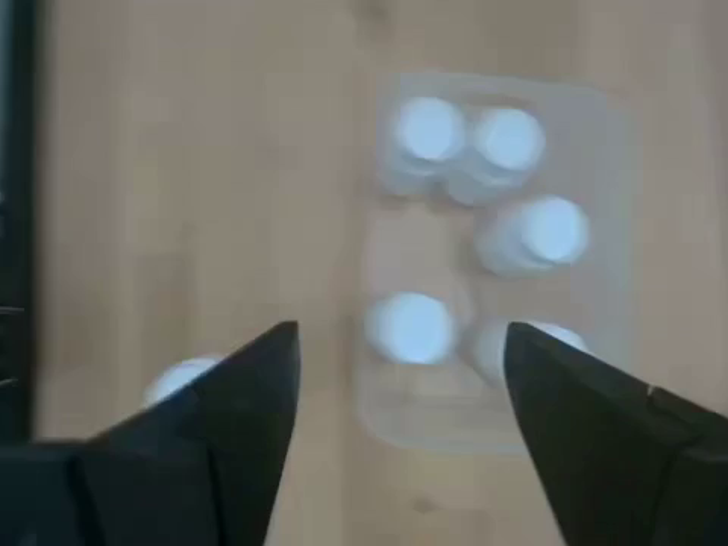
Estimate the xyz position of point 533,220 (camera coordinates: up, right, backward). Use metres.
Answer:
(0.028, 0.089, -0.262)

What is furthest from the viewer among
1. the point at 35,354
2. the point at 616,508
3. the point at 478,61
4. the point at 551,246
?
the point at 478,61

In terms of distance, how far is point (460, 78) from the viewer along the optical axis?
34.2 centimetres

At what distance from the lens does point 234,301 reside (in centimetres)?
30.8

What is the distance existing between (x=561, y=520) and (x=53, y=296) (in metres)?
0.309

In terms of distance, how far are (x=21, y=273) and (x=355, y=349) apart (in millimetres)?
211

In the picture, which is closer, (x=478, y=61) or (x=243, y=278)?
(x=243, y=278)

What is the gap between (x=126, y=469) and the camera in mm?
42

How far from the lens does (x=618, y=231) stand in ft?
1.137

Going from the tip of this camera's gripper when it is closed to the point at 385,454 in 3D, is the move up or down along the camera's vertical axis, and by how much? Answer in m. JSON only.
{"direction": "down", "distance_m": 0.097}

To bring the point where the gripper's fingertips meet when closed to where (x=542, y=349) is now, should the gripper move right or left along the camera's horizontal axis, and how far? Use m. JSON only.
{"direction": "right", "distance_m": 0.025}

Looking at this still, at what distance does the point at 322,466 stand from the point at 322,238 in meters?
0.144

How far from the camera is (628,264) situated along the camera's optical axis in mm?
345

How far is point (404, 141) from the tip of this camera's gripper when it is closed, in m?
0.172

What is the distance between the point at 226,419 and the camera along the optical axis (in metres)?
0.067

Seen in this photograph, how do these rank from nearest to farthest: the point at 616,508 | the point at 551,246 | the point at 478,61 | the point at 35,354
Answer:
1. the point at 616,508
2. the point at 551,246
3. the point at 35,354
4. the point at 478,61

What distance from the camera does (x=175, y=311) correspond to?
30.3cm

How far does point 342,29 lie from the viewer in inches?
13.17

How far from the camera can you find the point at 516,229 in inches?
10.57

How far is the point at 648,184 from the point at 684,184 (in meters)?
0.029

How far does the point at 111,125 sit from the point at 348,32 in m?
0.169

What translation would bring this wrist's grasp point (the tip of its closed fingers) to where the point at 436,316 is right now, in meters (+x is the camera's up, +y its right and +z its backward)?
(-0.003, 0.028, -0.136)

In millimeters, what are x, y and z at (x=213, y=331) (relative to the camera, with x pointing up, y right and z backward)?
(-37, -95, -305)

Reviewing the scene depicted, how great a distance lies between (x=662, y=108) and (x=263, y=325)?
0.324 metres

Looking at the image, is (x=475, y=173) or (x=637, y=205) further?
(x=637, y=205)

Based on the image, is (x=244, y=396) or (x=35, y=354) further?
(x=35, y=354)

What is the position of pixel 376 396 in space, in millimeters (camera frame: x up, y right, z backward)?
(-79, 8, -314)
